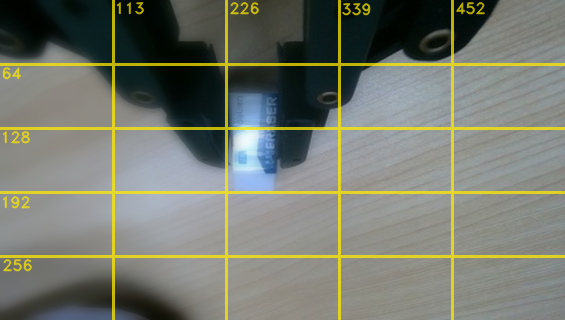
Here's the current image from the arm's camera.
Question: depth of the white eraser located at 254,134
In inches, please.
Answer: 3.7

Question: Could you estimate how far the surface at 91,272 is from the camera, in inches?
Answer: 6.1

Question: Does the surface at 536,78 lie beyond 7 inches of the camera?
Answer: No.

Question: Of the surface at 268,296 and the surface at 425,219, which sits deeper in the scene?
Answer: surface at 268,296

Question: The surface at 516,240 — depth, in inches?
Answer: 6.1

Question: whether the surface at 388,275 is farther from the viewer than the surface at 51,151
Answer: Yes.

